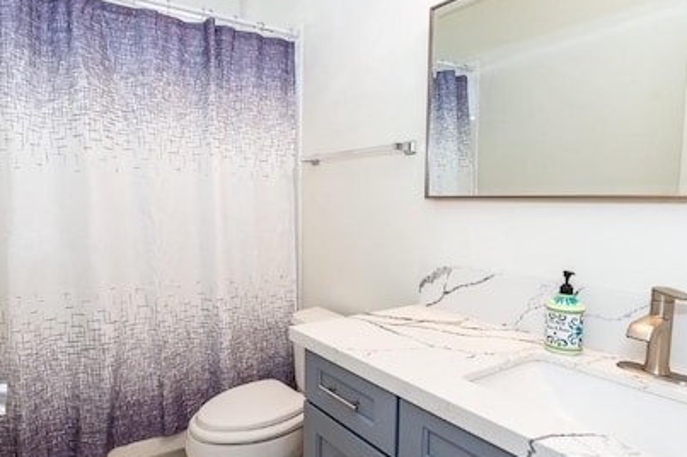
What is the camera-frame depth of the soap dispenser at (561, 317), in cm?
106.9
